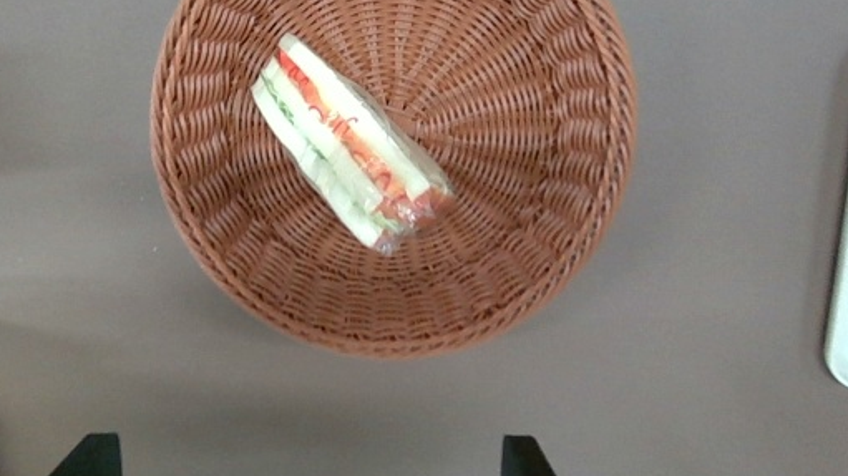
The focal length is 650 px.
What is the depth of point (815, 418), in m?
0.499
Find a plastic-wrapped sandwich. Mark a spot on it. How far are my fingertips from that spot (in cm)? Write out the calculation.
Where the fingertips would meet: pixel (316, 443), depth: about 16.3 cm
Plastic-wrapped sandwich: pixel (380, 183), depth: about 33.0 cm
Ahead = object depth - fingertip depth = 33.0 - 16.3 = 16.7 cm
Right of the fingertips: about 2.0 cm
Down from the fingertips: about -8.0 cm
Straight-line distance = sqrt(ahead^2 + right^2 + down^2) = sqrt(16.7^2 + 2.0^2 + (-8.0)^2) = 18.6 cm
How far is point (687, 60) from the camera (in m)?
0.423
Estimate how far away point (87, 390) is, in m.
0.514
